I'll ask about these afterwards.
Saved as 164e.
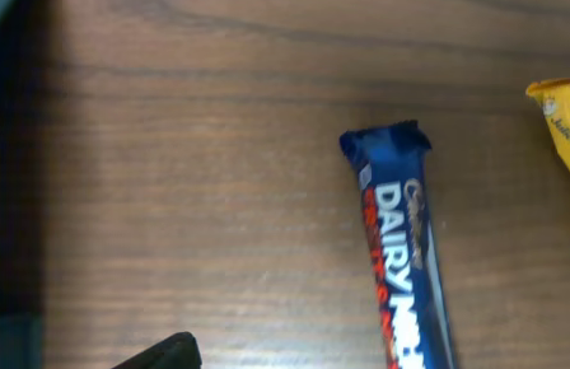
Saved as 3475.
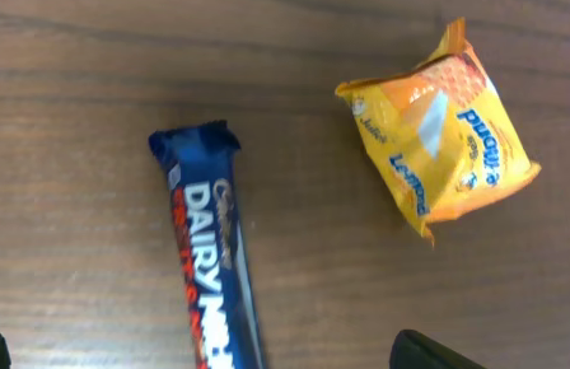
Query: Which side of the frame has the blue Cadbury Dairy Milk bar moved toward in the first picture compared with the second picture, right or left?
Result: Right.
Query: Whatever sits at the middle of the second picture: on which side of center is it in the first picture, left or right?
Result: Right.
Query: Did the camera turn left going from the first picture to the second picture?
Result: No.
